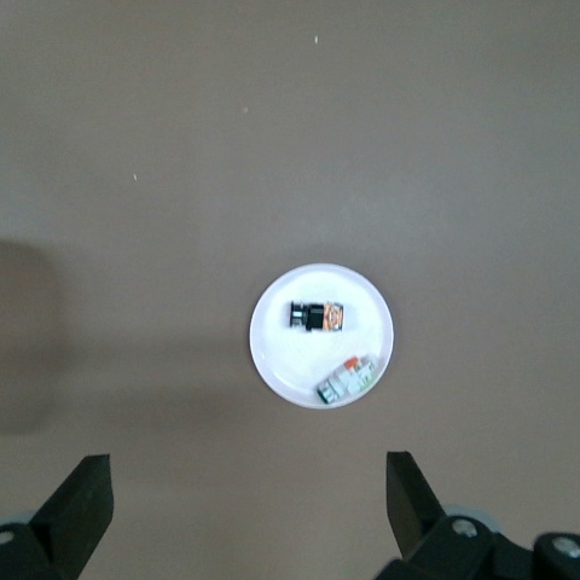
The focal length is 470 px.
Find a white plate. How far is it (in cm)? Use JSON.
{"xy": [294, 359], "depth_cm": 61.1}
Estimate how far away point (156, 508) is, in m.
0.624
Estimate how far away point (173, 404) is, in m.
0.618
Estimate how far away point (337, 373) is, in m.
0.605
